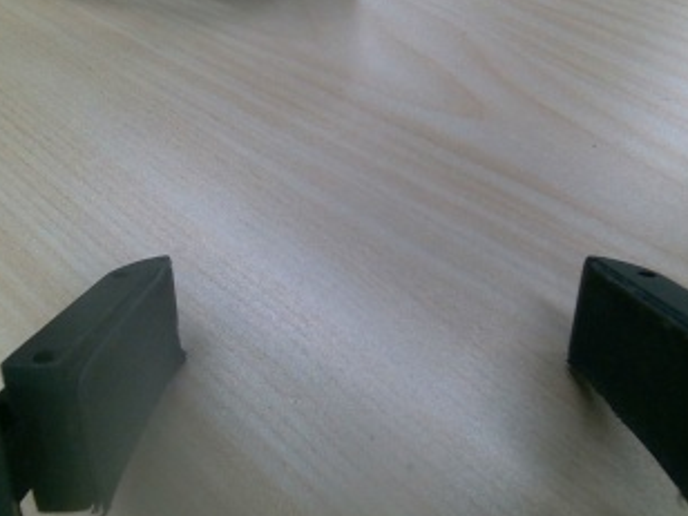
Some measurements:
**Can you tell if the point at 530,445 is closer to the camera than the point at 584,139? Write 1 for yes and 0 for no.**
1

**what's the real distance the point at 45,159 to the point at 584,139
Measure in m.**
about 0.156 m

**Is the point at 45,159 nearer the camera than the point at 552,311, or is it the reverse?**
the point at 552,311

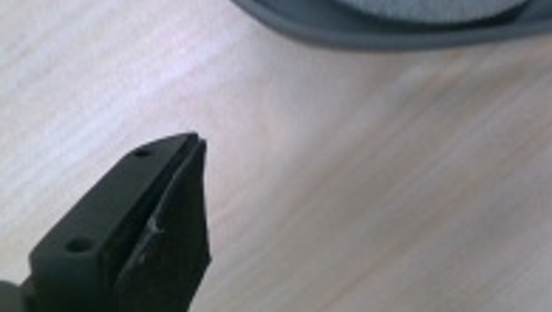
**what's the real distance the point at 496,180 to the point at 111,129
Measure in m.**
about 0.111 m

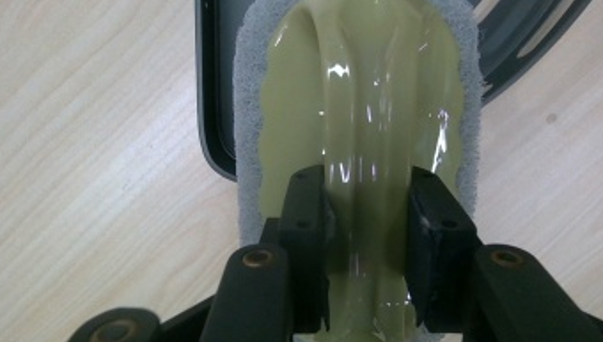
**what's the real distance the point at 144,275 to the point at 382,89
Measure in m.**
about 0.219 m

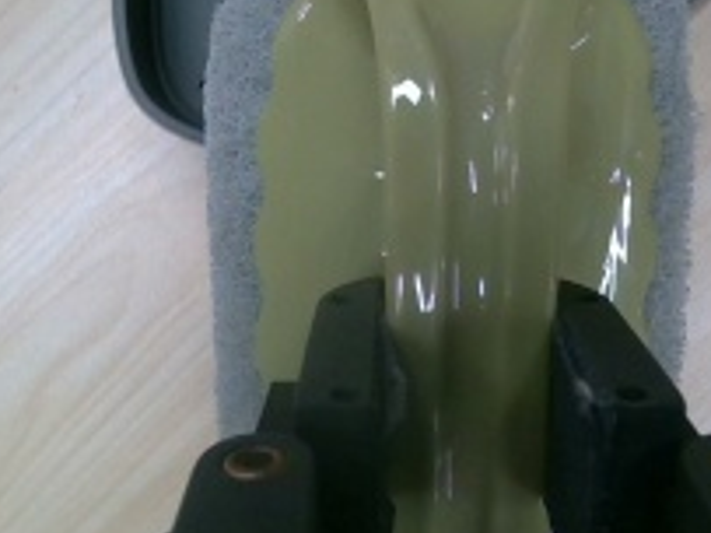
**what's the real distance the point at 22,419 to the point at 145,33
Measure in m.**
about 0.125 m

